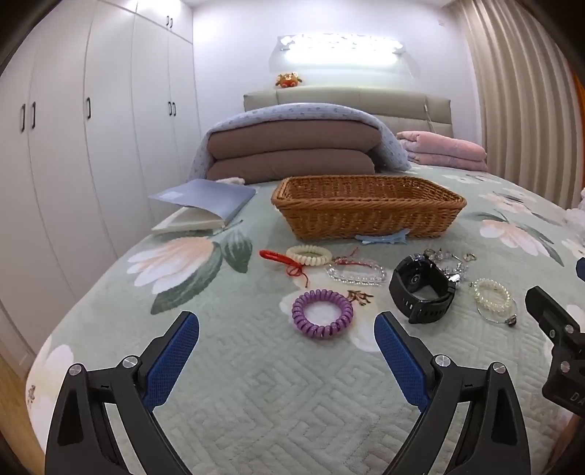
**Question:** To line the watch up vertically with the book in the picture, must the watch slide to the right?
**Answer:** no

**Question:** In a depth map where nearer surfaces are rendered brighter, which of the book or the purple coil would appear darker?
**Answer:** the book

**Question:** If the gripper drifted off the purple coil and ended up over the book, which way did it drift, right or left?
**Answer:** left

**Question:** If you ran a tape measure from the lens to each object, which of the book or the watch would give the larger reading?
**Answer:** the book

**Question:** If you kept only the pixel columns with index above width / 2, would the watch still be visible?
**Answer:** yes

